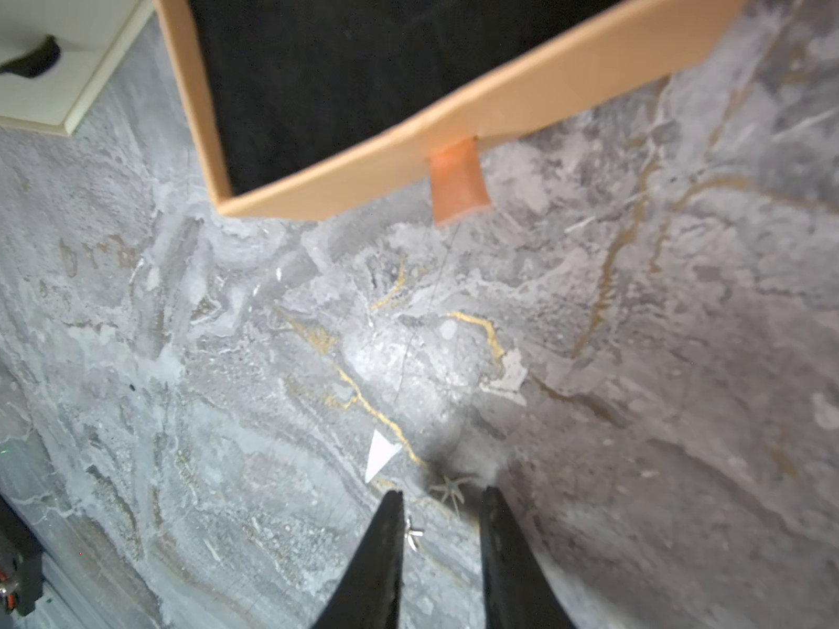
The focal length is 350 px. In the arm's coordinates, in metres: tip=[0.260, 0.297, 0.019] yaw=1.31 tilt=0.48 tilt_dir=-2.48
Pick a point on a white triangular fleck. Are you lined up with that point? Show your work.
White triangular fleck: at (383, 451)
Where the gripper would land: (457, 493)
Offset right in the image ≈ -0.025 m
Offset up in the image ≈ 0.007 m
Image right, in the arm's axes = (cos(yaw), sin(yaw)) = (cos(1.31), sin(1.31)) = (0.258, 0.966)
Image up, in the arm's axes = (-sin(yaw), cos(yaw)) = (-0.966, 0.258)
Move = offset right × image right + offset up × image up = -0.025 × (0.258, 0.966) + 0.007 × (-0.966, 0.258) = (-0.013, -0.022) m
Goal = tip + move = (0.260, 0.297) + (-0.013, -0.022) = (0.247, 0.275) m
Distance to move = √((-0.013)² + (-0.022)²) = 0.026 m
Lined up (within 0.02 m)? 0.026 ≥ 0.02, so no
